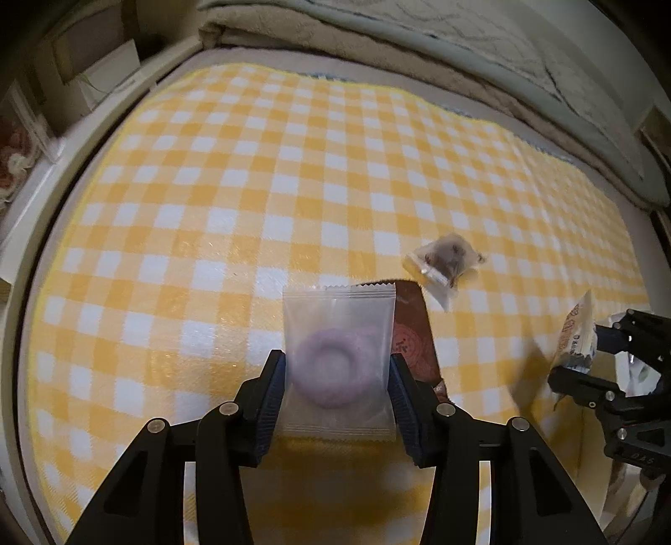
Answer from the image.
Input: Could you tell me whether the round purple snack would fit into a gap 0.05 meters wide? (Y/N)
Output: Y
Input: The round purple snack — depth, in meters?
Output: 0.115 meters
